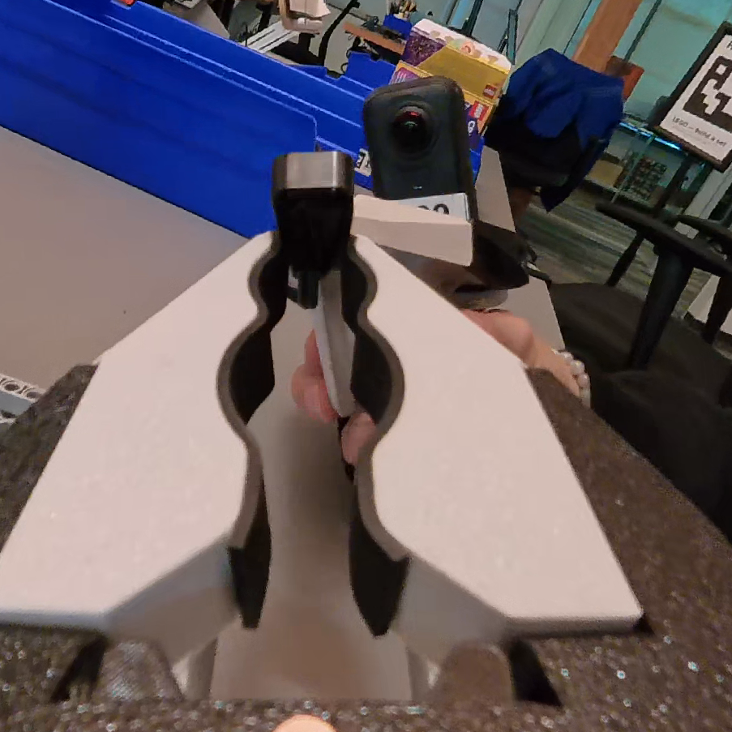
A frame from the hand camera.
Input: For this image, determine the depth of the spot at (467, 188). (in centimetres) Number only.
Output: 29.2
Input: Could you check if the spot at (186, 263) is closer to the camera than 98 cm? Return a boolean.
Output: true
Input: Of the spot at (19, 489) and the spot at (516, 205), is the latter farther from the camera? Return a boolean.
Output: true
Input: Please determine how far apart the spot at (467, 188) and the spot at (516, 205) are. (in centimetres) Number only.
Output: 381.2
